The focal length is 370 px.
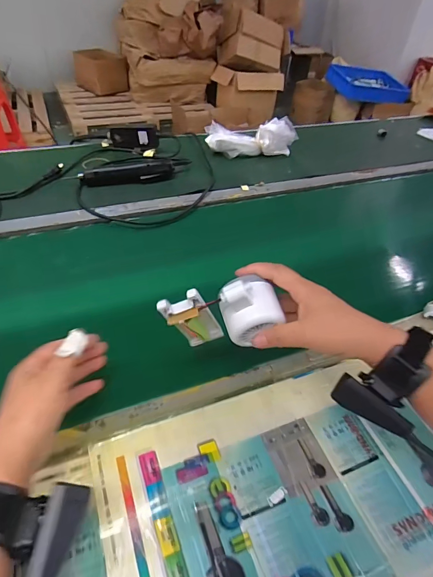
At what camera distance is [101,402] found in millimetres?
536

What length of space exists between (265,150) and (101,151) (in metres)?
0.417

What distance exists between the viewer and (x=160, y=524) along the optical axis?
13.37 inches

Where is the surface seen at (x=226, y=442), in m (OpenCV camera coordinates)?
(0.010, 0.168, 0.400)

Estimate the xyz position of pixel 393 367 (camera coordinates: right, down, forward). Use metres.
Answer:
(0.152, 0.068, 0.315)

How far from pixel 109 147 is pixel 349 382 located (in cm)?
83.1

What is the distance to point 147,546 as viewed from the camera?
32.6 centimetres

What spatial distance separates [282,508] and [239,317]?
0.193 metres

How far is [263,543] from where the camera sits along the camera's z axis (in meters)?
0.334

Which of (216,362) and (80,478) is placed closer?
(80,478)

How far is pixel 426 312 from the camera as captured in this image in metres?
0.552

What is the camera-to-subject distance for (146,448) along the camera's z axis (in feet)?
1.258

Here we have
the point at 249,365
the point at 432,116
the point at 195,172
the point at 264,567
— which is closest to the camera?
the point at 264,567

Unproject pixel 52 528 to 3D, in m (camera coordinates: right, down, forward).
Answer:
(-0.120, 0.176, 0.269)

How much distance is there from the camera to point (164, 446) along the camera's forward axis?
388 mm

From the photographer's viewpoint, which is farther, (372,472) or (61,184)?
(61,184)

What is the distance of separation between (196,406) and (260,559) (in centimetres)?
15.7

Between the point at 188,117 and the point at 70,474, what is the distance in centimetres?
259.6

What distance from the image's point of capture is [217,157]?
3.088ft

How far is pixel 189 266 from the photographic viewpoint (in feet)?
2.320

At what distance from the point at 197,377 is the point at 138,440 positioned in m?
0.192

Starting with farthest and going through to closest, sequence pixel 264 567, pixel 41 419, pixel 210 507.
pixel 210 507
pixel 264 567
pixel 41 419
